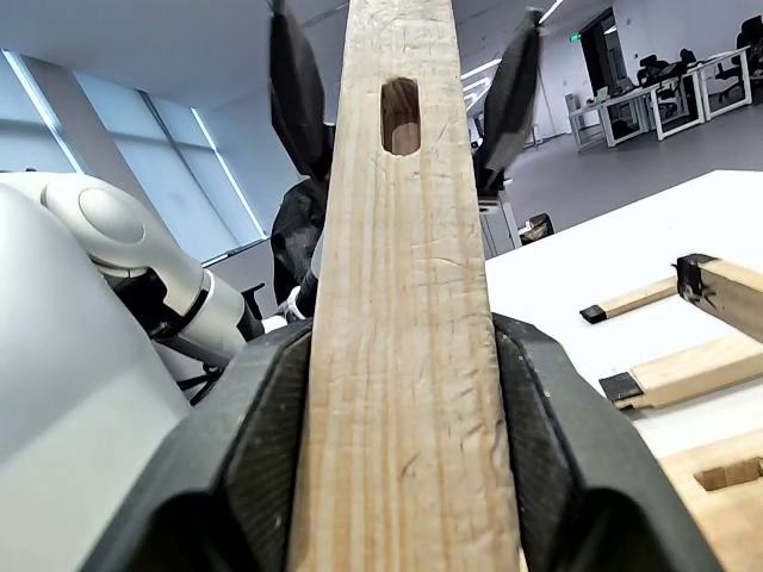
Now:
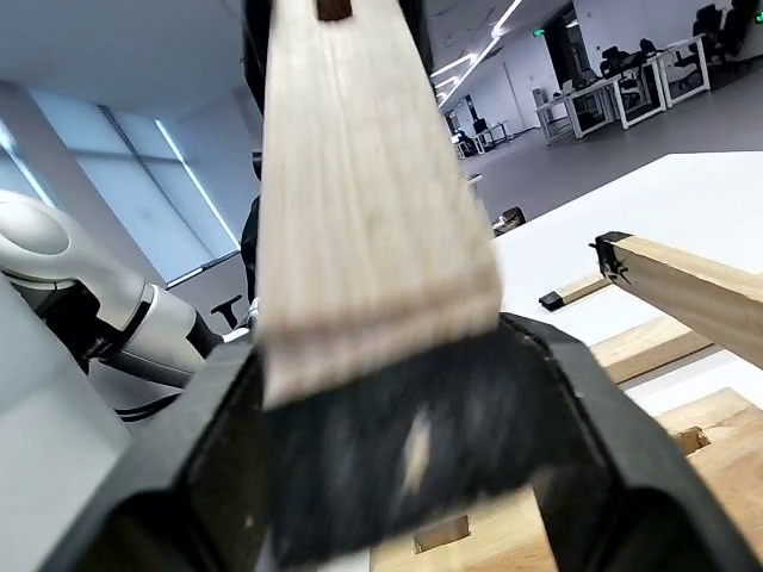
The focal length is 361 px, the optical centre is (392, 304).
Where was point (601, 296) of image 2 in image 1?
[650, 311]
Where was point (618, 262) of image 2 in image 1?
[703, 286]
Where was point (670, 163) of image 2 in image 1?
[719, 179]
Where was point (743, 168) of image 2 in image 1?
out of view
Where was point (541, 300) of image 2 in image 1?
[583, 313]
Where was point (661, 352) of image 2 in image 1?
[714, 373]
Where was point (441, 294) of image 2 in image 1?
moved
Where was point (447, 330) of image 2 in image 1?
moved
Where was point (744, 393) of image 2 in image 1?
out of view
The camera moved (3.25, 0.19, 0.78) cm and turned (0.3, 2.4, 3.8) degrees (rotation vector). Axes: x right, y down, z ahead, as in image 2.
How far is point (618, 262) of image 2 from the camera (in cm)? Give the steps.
Same point in image 1: (703, 286)
Lens distortion: small
With the camera's turn undone = (703, 286) rotated by (-0.3, -2.4, -3.8) degrees = (676, 269)
Parallax in x = 676 − 618 = 58 px
Pixels from centre = 676 − 392 = 284 px
Depth = (focal length × move right − pixels from centre × move ahead) / parallax = (361 × 3.25 − 284 × 0.78) / 58 = (1173.25 − 221.52) / 58 = 951.73 / 58 = 16.4 cm
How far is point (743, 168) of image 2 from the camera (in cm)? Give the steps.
Same point in image 1: out of view, so can't triangulate
Estimated depth ≈ 49.8 cm
